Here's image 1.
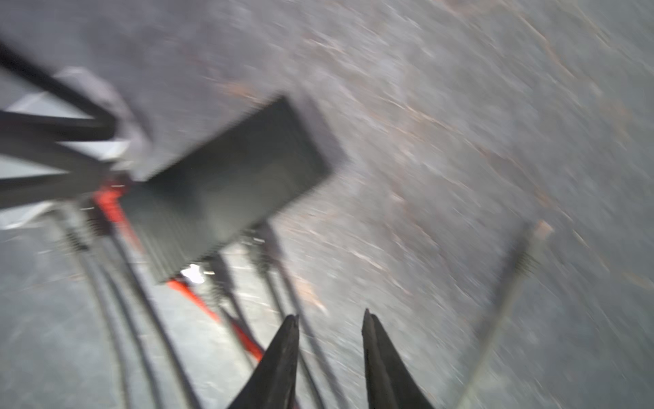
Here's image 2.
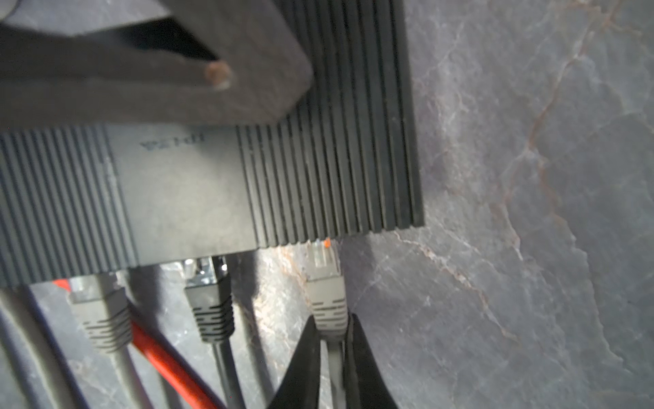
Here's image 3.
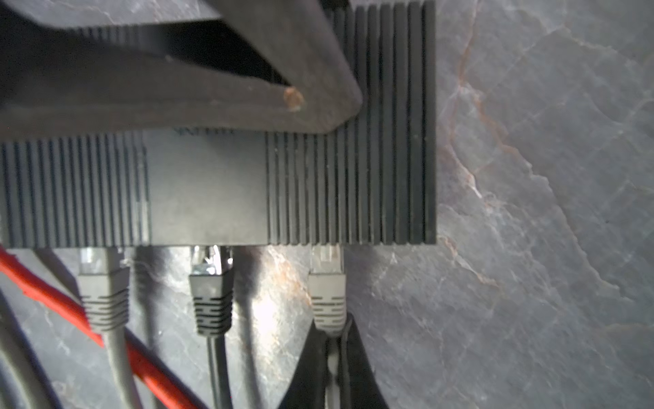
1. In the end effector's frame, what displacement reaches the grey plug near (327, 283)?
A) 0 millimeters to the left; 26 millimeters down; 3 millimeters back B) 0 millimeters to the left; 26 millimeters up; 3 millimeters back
B)
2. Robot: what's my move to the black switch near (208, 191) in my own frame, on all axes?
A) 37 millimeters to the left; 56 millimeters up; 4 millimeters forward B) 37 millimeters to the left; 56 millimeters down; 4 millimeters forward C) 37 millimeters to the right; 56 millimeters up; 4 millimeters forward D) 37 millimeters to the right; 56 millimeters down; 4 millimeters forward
A)
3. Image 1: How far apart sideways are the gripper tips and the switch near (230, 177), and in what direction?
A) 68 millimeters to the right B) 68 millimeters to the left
B)
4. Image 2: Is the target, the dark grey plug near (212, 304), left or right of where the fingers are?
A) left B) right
A)
